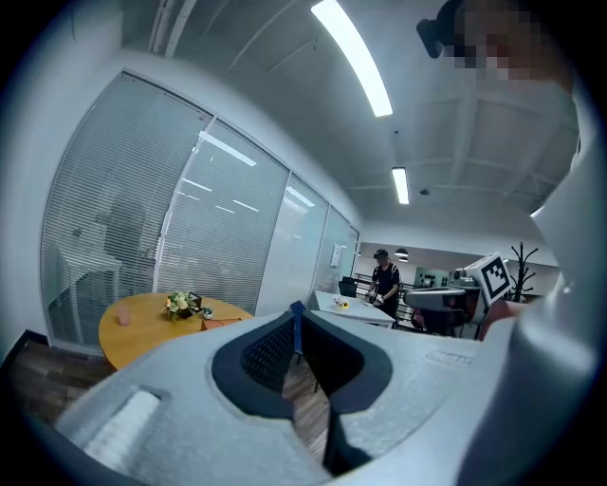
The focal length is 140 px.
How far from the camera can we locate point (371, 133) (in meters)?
2.15

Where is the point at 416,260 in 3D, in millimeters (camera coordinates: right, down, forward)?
(4141, 686, 4350)

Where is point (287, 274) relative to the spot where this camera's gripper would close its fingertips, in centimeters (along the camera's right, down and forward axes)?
(-21.1, 42.2, 189.9)

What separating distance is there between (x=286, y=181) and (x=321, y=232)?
45.19 inches

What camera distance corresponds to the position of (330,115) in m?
2.01

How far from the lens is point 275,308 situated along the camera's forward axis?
6.156 ft

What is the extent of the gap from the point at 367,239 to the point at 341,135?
306.9 cm

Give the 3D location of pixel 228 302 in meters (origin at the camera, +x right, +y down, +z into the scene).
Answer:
(-0.780, 0.642, 1.350)

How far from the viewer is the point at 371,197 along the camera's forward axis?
412.0cm

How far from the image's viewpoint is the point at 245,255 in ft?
4.83

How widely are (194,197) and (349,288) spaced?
12.052 ft

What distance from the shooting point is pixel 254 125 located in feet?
4.31

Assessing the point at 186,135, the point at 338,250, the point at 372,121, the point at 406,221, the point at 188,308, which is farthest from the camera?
the point at 406,221

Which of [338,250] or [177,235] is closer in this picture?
[177,235]

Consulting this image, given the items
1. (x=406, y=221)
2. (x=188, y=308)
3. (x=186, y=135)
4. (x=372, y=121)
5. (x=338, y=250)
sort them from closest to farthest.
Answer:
(x=188, y=308), (x=186, y=135), (x=372, y=121), (x=338, y=250), (x=406, y=221)

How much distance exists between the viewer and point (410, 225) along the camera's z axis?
3.68 metres

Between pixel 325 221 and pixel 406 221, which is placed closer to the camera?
pixel 325 221

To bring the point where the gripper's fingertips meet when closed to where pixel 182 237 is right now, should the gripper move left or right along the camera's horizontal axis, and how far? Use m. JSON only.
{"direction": "left", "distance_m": 0.995}

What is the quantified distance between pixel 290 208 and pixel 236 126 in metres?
1.17

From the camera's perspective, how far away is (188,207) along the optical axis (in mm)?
994

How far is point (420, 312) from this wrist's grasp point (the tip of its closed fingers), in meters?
0.24

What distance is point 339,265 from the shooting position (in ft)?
11.07

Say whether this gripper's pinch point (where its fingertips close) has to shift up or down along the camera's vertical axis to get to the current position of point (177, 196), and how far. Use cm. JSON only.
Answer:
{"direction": "up", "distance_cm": 42.1}

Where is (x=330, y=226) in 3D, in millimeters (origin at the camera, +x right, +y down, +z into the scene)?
(572, -306, 2838)

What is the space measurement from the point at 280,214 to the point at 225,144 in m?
0.99

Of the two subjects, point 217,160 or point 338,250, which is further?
point 338,250

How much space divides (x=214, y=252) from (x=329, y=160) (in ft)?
8.44
